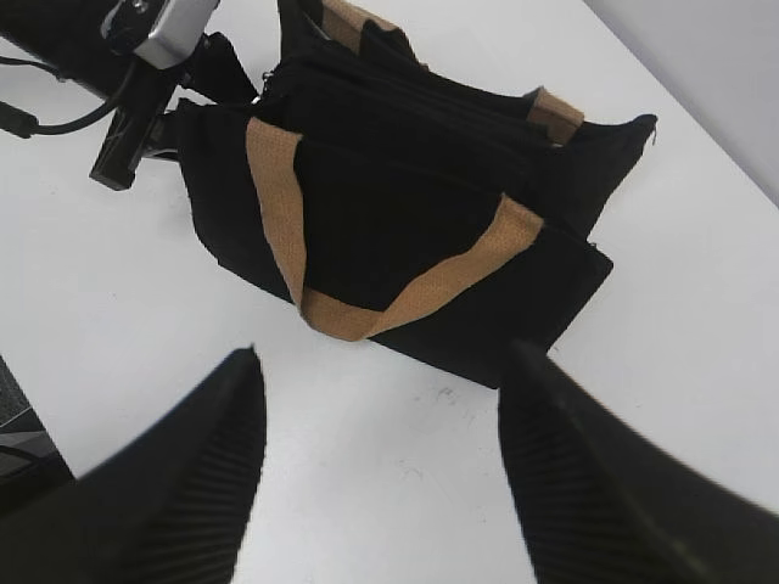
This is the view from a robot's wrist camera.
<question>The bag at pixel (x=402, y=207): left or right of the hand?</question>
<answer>right</answer>
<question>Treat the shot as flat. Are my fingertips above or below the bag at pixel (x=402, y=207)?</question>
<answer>below</answer>
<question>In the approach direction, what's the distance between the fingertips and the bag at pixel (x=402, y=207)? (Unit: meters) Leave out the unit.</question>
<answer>0.192</answer>
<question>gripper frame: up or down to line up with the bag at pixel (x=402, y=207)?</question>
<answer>down</answer>
